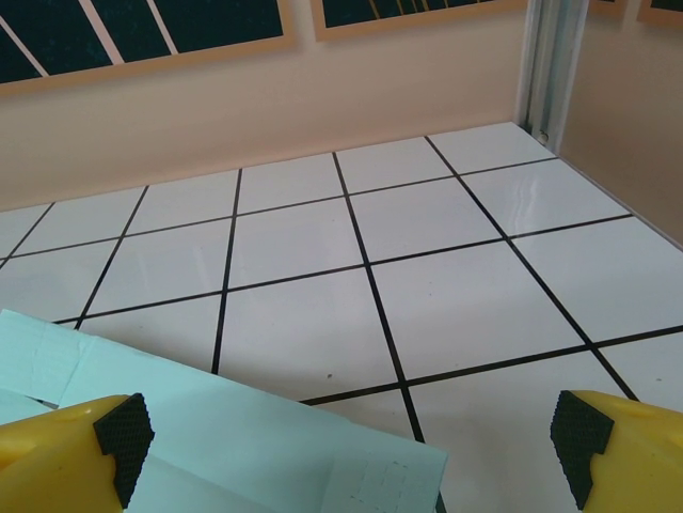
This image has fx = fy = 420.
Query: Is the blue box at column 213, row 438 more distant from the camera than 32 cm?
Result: no
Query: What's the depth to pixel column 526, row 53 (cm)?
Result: 45.0 cm
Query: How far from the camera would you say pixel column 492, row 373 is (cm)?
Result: 21.1 cm
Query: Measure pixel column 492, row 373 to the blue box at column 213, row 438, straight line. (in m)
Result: 0.136 m
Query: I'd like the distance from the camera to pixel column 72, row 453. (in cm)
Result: 6.9 cm
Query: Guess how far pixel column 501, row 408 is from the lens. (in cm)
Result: 19.6 cm
